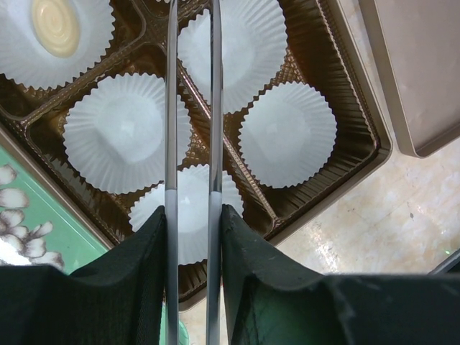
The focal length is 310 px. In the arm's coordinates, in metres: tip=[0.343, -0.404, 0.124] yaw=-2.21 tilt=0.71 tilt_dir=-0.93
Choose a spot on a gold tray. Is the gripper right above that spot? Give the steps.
Gold tray: at (29, 109)
Spot straight below the gripper: (164, 172)
Error right in the image ≈ -0.082 m
Error up in the image ≈ 0.049 m
Image right, in the arm's axes = (cos(yaw), sin(yaw)) = (cos(-2.21), sin(-2.21)) = (-0.597, -0.803)
Image up, in the arm's axes = (-sin(yaw), cos(yaw)) = (0.803, -0.597)
Move = error right × image right + error up × image up = -0.082 × (-0.597, -0.803) + 0.049 × (0.803, -0.597) = (0.088, 0.037) m
New position = tip + move = (0.343, -0.404) + (0.088, 0.037) = (0.431, -0.367) m
Distance to move = √(0.088² + 0.037²) = 0.095 m
Lined up (within 0.02 m)? 0.095 ≥ 0.02, so no
